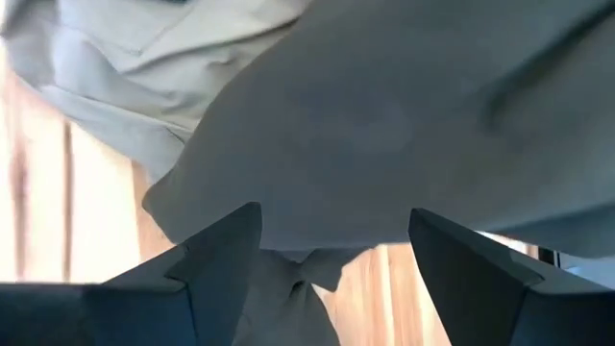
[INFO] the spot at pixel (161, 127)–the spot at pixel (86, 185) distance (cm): 8.2
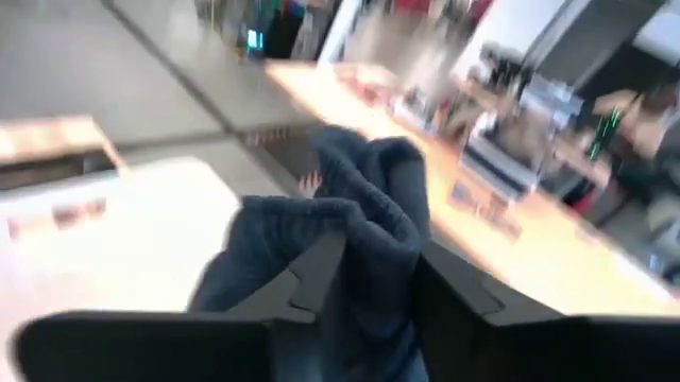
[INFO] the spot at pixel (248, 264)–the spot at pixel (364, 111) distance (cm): 102.5
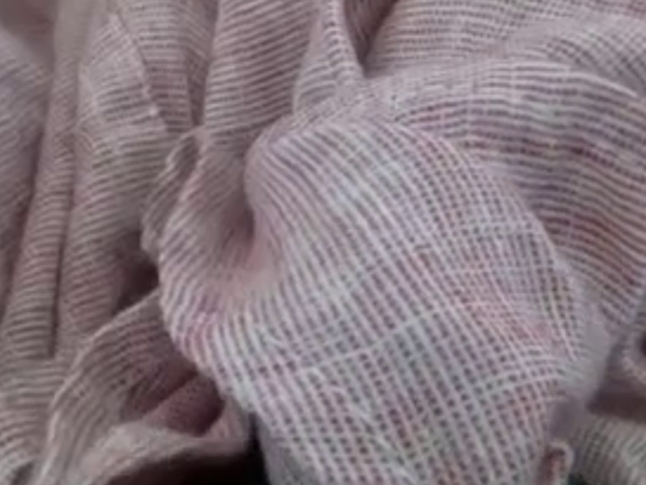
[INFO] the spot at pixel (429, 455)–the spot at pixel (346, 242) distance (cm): 2.1
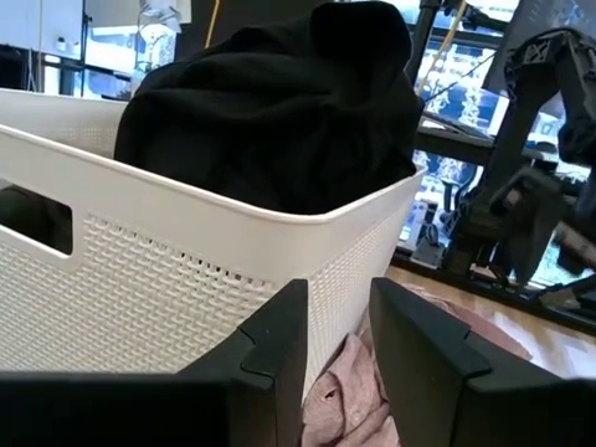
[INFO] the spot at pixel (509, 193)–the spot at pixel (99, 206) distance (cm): 33.8
